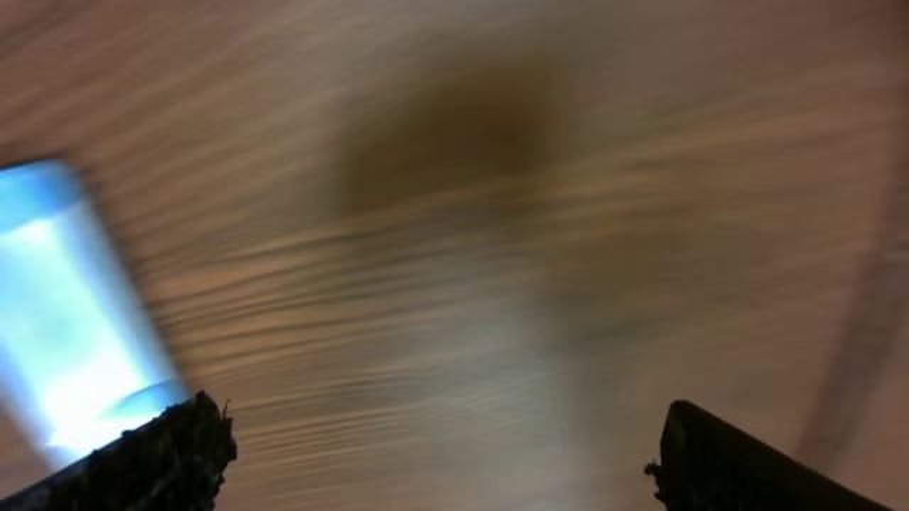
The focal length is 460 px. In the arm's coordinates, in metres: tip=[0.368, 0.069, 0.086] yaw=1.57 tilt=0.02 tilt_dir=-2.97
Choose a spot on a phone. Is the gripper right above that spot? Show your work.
Phone: at (90, 381)
Where the gripper would land: (452, 247)
Error right in the picture: about -0.160 m
Error up in the picture: about -0.063 m
Picture right, in the arm's axes = (cos(yaw), sin(yaw)) = (cos(1.57), sin(1.57)) = (0.001, 1.000)
Picture up, in the arm's axes = (-sin(yaw), cos(yaw)) = (-1.000, 0.001)
Move = error right * picture right + error up * picture up = -0.160 * (0.001, 1.000) + (-0.063) * (-1.000, 0.001) = (0.063, -0.160) m
Target = tip + move = (0.368, 0.069) + (0.063, -0.160) = (0.431, -0.091) m
Length of the move = sqrt(0.063^2 + (-0.160)^2) = 0.172 m
Lined up (within 0.02 m)? 0.172 >= 0.02, so no
